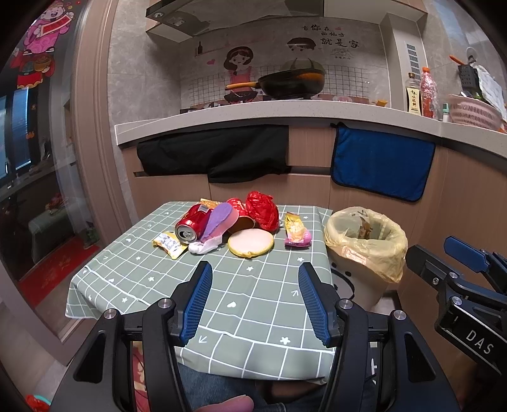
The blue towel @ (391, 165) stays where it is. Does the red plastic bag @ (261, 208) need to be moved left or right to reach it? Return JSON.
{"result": "right"}

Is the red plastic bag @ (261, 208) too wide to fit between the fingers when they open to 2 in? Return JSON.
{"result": true}

